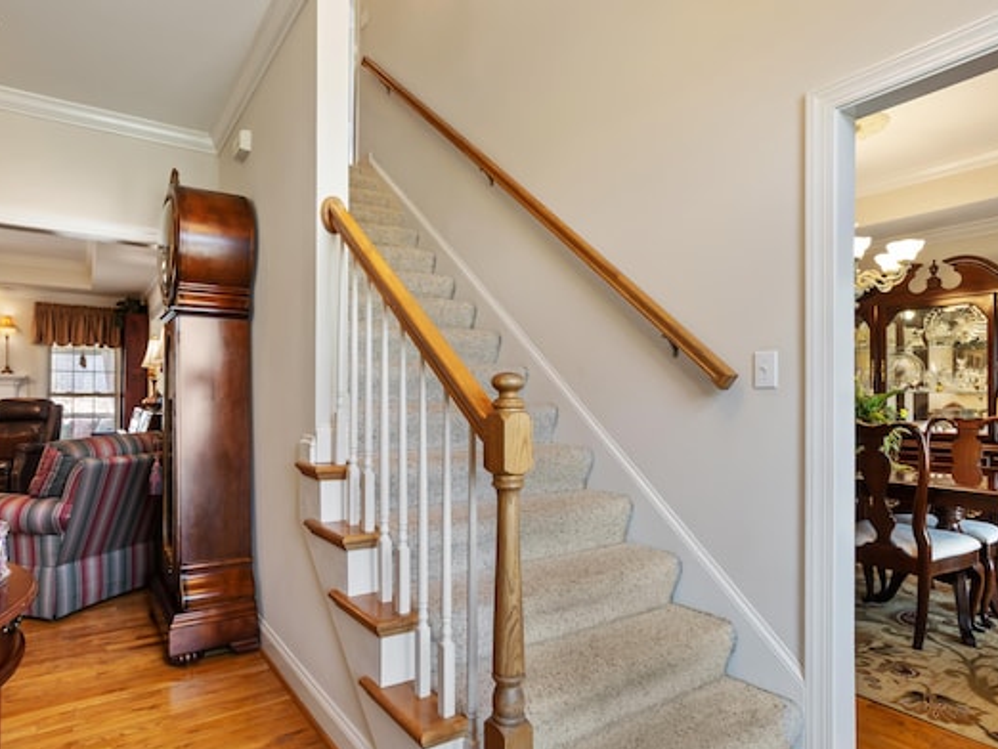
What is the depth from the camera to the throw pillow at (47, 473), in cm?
320.3
